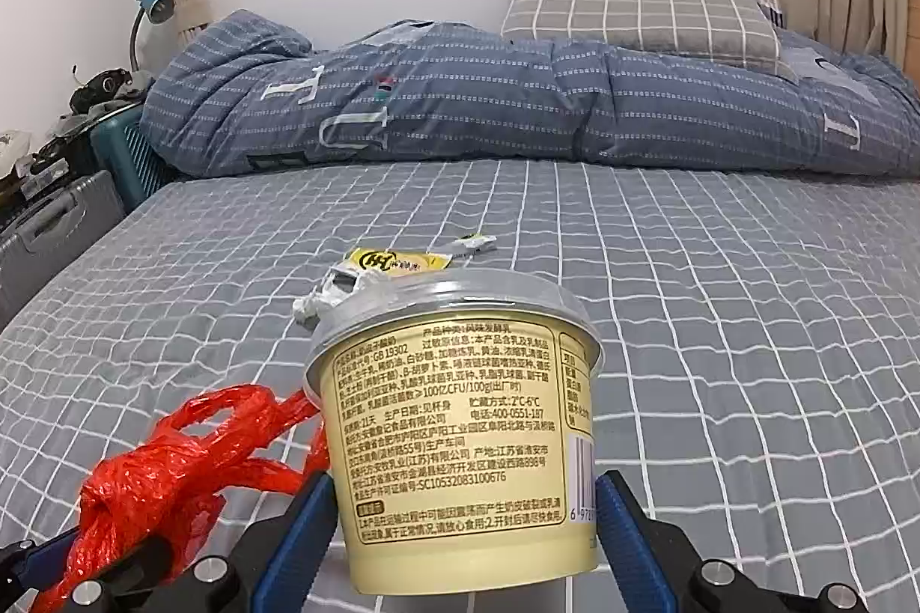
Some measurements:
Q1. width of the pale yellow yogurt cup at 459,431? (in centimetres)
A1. The pale yellow yogurt cup at 459,431: about 6.5 centimetres.

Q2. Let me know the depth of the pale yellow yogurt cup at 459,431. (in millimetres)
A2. The pale yellow yogurt cup at 459,431 sits about 95 millimetres away.

